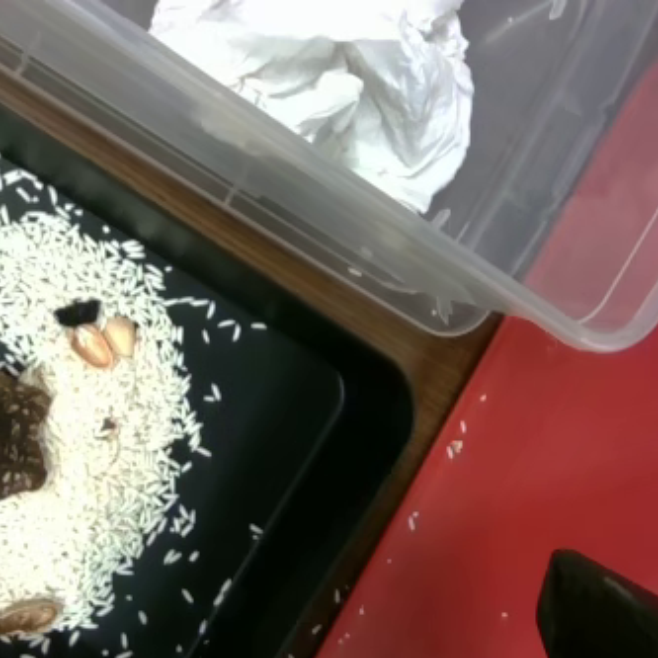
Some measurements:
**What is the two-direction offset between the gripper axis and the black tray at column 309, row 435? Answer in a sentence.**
It's 1.2 inches to the right and 2.9 inches down.

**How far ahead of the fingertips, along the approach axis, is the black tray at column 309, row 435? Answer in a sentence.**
That'd be 6.0 inches.

